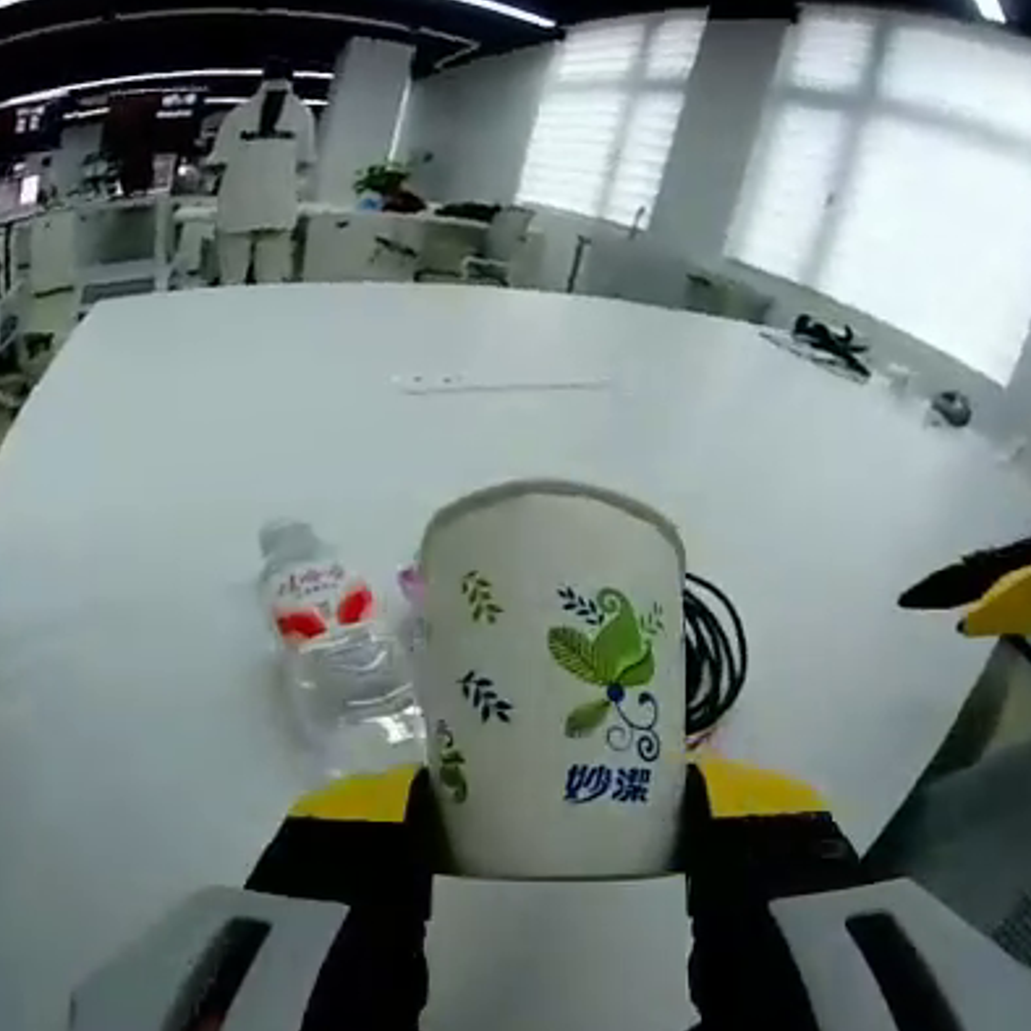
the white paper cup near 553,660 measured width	6 centimetres
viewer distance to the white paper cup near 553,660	10 centimetres
